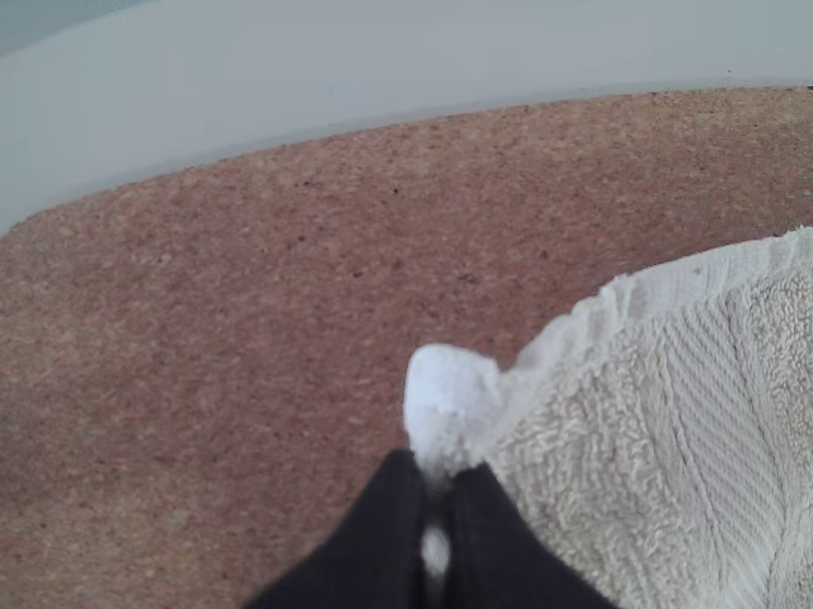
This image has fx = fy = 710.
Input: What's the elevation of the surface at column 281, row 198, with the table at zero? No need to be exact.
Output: ~0 mm
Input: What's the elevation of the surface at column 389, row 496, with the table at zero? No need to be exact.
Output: ~41 mm
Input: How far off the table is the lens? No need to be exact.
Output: ~124 mm
